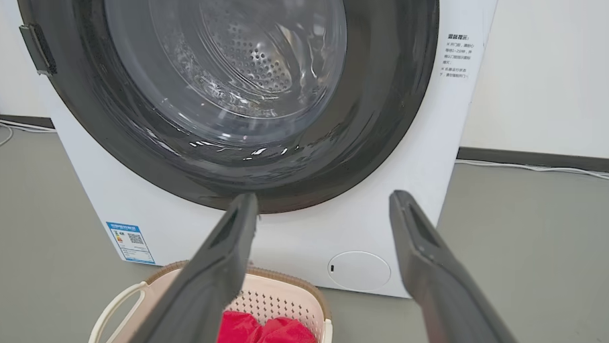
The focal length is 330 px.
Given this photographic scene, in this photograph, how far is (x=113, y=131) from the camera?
0.48 metres

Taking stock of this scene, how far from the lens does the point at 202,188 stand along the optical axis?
511mm

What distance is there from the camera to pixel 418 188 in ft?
1.61

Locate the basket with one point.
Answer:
(285, 297)

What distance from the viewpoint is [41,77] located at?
0.47m

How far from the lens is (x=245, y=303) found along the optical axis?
1.861 feet
